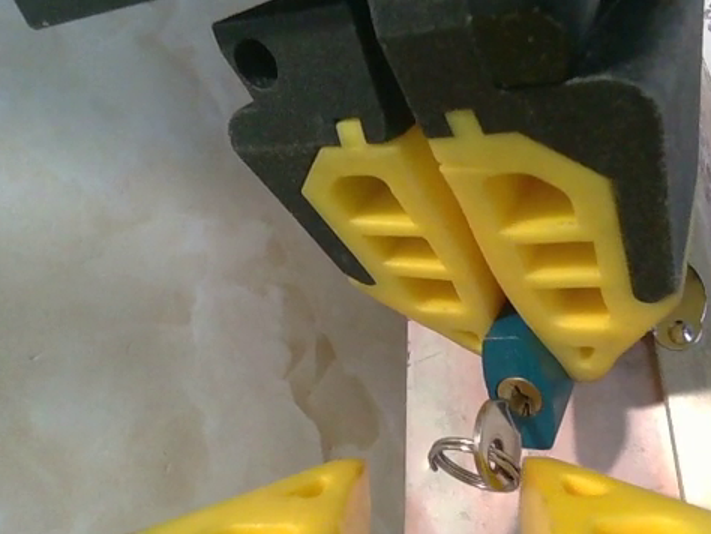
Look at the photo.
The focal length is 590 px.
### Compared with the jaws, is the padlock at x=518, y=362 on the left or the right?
right

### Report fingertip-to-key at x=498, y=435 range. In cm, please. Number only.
1.2

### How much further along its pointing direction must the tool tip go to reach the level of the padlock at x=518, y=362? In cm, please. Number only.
1.2

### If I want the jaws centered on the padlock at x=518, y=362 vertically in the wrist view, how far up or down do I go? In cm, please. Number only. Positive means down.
-1.6

